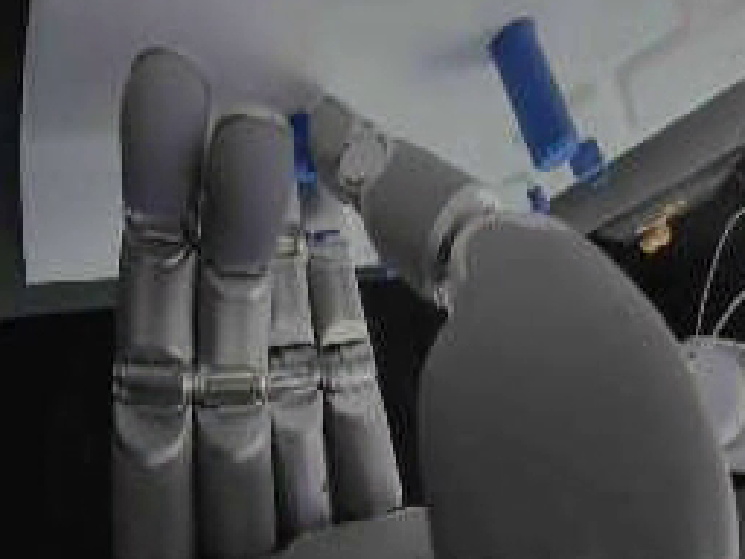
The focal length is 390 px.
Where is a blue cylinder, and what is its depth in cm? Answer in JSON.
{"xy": [548, 129], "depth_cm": 10.6}
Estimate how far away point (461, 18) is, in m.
0.112
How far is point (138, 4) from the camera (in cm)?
6.4
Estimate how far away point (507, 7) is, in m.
0.114
